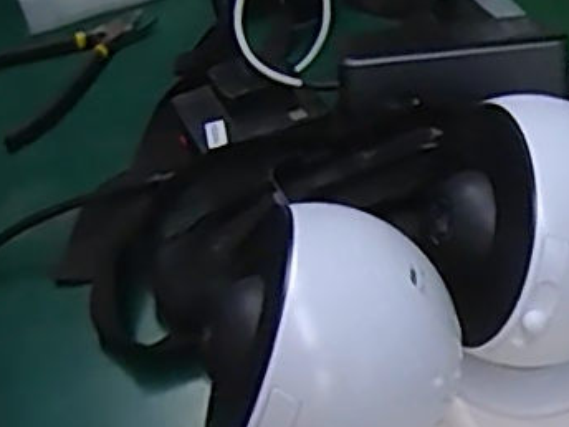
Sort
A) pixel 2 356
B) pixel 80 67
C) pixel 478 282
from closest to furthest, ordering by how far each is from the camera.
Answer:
pixel 478 282, pixel 2 356, pixel 80 67

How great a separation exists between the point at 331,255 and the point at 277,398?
0.055m

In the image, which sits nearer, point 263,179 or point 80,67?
point 263,179

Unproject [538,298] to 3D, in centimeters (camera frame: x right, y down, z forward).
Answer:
(9.1, 3.1, 32.7)

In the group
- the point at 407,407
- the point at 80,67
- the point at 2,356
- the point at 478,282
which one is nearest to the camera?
the point at 407,407

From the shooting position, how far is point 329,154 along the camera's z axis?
1.605ft

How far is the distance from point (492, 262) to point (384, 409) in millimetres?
73

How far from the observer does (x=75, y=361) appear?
1.560 feet

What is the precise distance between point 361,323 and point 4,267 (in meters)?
0.259

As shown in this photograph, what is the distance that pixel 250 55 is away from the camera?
20.80 inches

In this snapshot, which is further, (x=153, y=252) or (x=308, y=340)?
(x=153, y=252)

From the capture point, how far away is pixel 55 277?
1.650 feet

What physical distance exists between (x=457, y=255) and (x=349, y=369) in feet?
0.245

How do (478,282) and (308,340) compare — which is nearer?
(308,340)

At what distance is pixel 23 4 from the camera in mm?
704

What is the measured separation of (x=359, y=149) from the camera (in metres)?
0.489

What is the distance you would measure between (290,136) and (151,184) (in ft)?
0.262

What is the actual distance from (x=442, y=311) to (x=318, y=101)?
22.3 cm

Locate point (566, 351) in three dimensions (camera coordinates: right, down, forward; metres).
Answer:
(0.111, 0.055, 0.359)

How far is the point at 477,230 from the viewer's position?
35.3 cm

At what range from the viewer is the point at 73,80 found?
64.8 cm

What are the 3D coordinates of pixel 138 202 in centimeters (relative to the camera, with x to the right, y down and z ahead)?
(-7.9, -0.6, 50.8)

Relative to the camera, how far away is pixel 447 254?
36.2 centimetres
